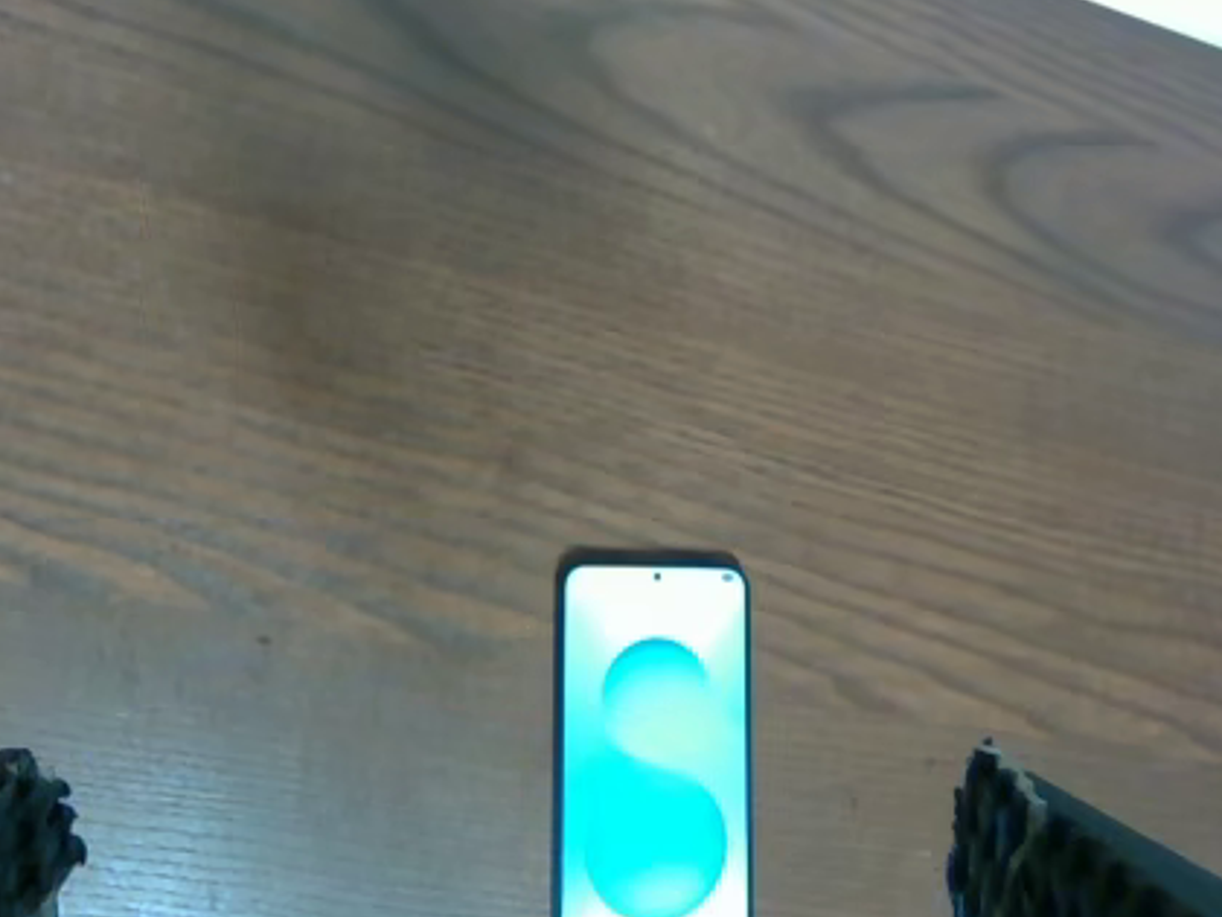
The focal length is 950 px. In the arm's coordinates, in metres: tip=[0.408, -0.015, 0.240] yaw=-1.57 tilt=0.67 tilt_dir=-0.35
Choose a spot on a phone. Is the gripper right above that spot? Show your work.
Phone: pixel (650, 769)
Going straight down, the gripper lands at: (334, 691)
Gap right in the picture ≈ 0.114 m
Gap up in the picture ≈ -0.029 m
Picture right, in the arm's axes = (cos(yaw), sin(yaw)) = (cos(-1.57), sin(-1.57)) = (0.001, -1.000)
Picture up, in the arm's axes = (-sin(yaw), cos(yaw)) = (1.000, 0.001)
Move = gap right × picture right + gap up × picture up = 0.114 × (0.001, -1.000) + (-0.029) × (1.000, 0.001) = (-0.029, -0.114) m
Goal = tip + move = (0.408, -0.015) + (-0.029, -0.114) = (0.379, -0.129) m
Distance to move = √((-0.029)² + (-0.114)²) = 0.118 m
Lined up (within 0.02 m)? 0.118 ≥ 0.02, so no
